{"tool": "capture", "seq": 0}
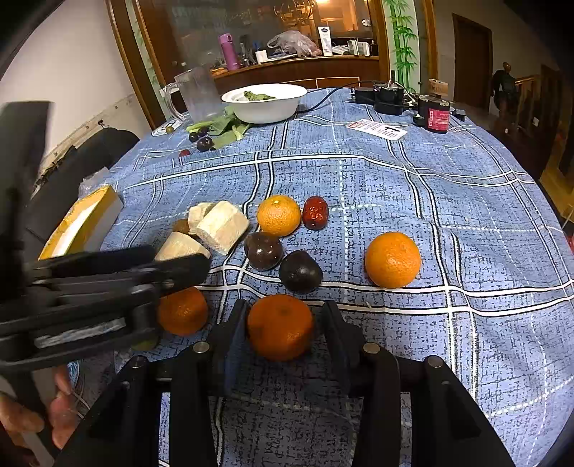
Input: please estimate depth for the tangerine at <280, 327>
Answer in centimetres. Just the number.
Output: 9.9
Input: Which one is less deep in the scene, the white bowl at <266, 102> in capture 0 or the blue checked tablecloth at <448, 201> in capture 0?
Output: blue checked tablecloth
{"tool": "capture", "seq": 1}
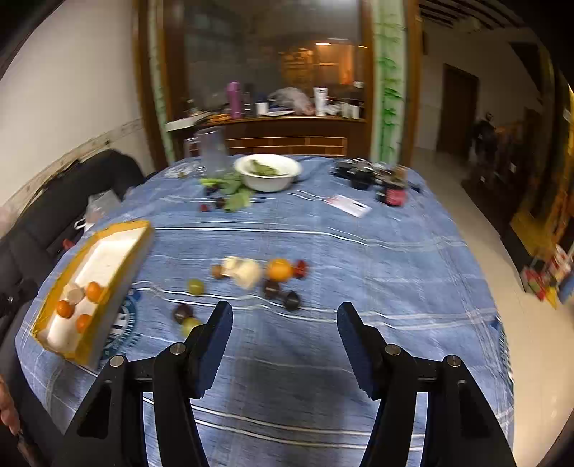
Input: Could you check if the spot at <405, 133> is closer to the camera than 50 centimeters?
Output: nope
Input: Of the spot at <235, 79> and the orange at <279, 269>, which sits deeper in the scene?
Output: spot at <235, 79>
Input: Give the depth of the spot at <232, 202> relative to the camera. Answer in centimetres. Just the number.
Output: 47.0
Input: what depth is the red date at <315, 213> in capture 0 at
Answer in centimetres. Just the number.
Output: 16.1
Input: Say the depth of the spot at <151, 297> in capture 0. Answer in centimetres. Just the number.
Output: 7.0
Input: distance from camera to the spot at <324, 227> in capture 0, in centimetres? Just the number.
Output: 17.2
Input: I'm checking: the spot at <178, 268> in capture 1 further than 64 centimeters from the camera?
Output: nope
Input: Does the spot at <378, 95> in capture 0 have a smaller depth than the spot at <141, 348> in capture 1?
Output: nope
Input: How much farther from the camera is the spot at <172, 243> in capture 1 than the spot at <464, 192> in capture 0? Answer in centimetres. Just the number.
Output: 21.2
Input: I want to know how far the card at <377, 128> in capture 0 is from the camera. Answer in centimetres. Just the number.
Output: 27.6
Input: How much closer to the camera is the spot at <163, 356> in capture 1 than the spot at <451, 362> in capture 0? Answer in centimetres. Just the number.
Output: 2.1
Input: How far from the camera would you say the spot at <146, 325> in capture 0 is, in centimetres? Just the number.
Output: 6.8
